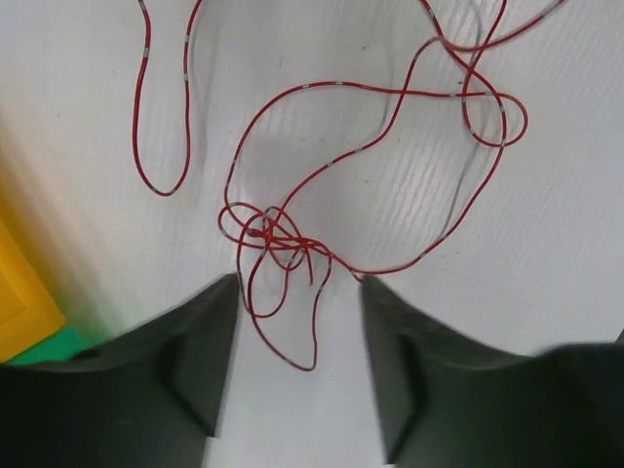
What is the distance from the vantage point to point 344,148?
0.572ft

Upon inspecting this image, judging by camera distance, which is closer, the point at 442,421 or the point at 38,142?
the point at 442,421

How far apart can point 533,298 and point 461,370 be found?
0.534ft

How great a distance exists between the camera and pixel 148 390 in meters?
0.08

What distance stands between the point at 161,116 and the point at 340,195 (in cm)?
8.9

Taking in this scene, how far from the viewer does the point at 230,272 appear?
196 millimetres

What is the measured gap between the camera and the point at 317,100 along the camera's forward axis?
16.8cm

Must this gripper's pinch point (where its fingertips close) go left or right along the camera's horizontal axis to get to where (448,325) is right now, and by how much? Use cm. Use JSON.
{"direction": "right", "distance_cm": 3.8}

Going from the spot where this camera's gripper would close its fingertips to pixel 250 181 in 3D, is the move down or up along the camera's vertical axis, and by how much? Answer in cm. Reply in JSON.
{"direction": "up", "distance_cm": 4.4}

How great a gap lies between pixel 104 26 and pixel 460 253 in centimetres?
19.1

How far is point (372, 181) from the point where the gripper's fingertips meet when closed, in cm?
6.2

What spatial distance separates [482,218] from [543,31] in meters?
0.08

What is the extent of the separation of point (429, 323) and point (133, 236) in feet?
0.51

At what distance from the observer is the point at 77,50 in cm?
16.3

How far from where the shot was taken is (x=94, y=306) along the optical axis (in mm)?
205

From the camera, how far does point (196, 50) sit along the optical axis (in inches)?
6.38

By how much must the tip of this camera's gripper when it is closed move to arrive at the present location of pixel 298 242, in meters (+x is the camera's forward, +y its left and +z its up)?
(0.040, 0.002, 0.015)

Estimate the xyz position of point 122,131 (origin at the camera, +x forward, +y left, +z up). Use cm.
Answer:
(17.4, 8.9, 5.0)

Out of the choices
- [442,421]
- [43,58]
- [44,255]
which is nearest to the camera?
[442,421]

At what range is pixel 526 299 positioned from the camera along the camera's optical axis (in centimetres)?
19.7

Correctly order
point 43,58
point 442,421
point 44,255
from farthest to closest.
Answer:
1. point 44,255
2. point 43,58
3. point 442,421

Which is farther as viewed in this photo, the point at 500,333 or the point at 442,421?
the point at 500,333

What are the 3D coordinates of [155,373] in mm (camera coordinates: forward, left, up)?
(84, 35, -30)

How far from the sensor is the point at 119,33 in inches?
6.32

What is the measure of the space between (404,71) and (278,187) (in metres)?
0.07

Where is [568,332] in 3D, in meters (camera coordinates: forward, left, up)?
(0.203, -0.137, -0.050)
